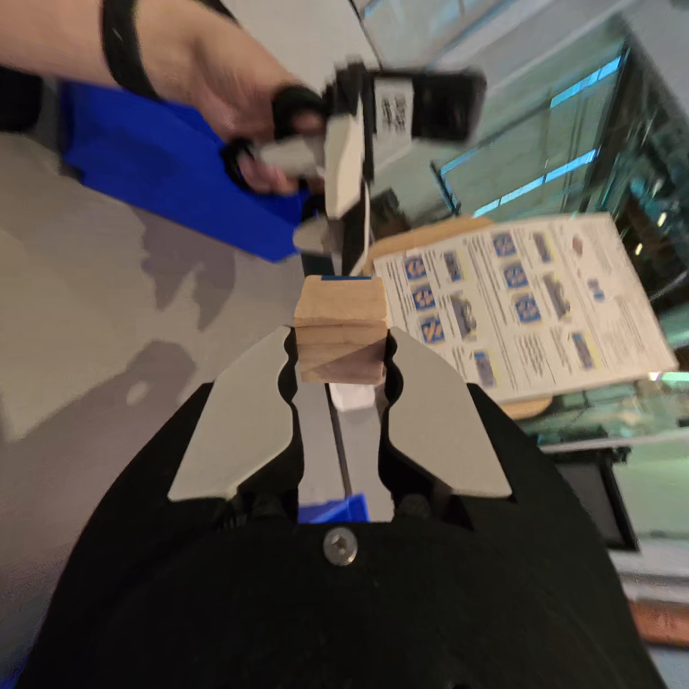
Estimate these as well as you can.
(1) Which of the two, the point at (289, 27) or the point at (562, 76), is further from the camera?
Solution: point at (562, 76)
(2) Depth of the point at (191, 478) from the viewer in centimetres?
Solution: 6.5
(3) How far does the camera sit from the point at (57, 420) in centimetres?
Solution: 23.2
